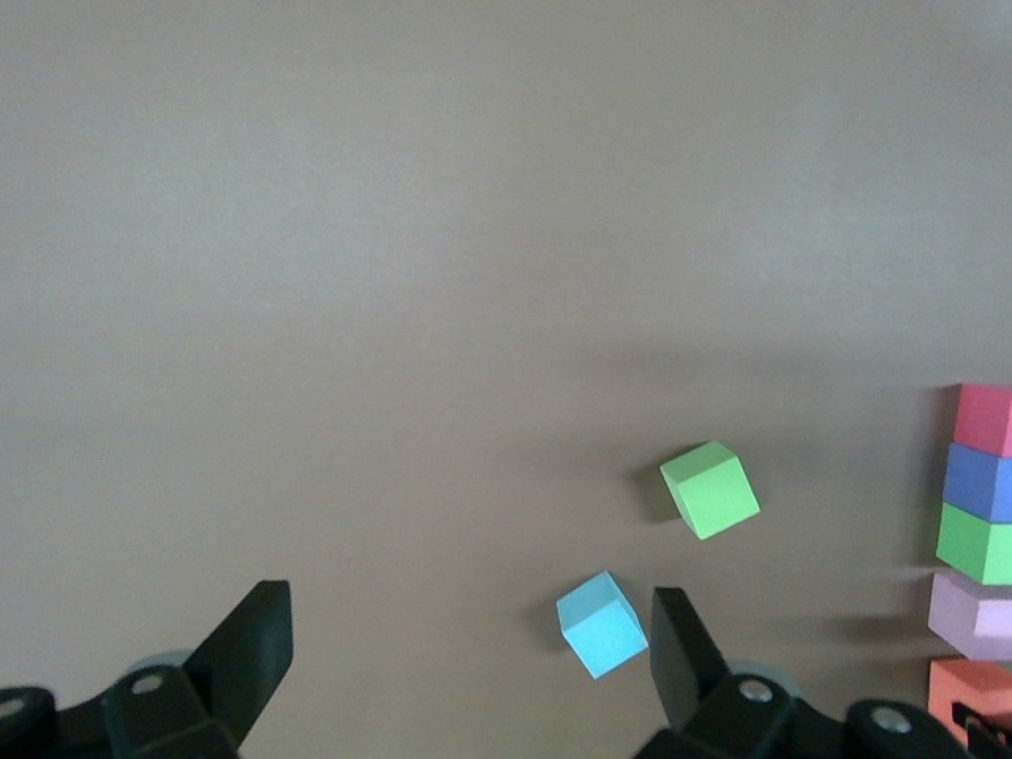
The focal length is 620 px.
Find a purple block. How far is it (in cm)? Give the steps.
Position in the image: (971, 612)
Opposite edges: (970, 577), (970, 658)
Size in pixels = 658 - 577 = 81 px
Actual size ≈ 7.5 cm
Distance = focal length * actual size / size in pixels = 620 * 7.5 / 81 = 57.4 cm
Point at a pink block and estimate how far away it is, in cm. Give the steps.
Position in the image: (985, 404)
Opposite edges: (982, 385), (982, 451)
Size in pixels = 451 - 385 = 66 px
Actual size ≈ 6.2 cm
Distance = focal length * actual size / size in pixels = 620 * 6.2 / 66 = 58.2 cm
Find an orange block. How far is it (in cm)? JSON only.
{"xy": [978, 683], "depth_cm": 59.3}
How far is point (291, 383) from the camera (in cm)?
58.1
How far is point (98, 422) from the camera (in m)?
0.582
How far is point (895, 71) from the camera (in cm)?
54.6
